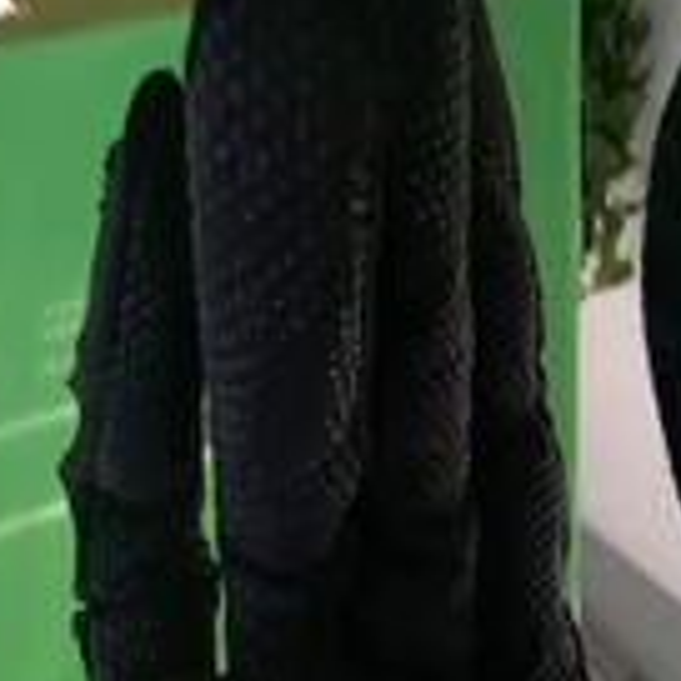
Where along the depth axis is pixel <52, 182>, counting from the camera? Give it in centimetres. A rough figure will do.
Approximately 111 centimetres.
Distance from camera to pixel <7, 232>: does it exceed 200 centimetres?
no
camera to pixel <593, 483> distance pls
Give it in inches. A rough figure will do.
Roughly 126 inches from the viewpoint.
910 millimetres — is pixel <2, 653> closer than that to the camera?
no
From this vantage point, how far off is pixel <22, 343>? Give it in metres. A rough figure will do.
Approximately 1.13 metres.
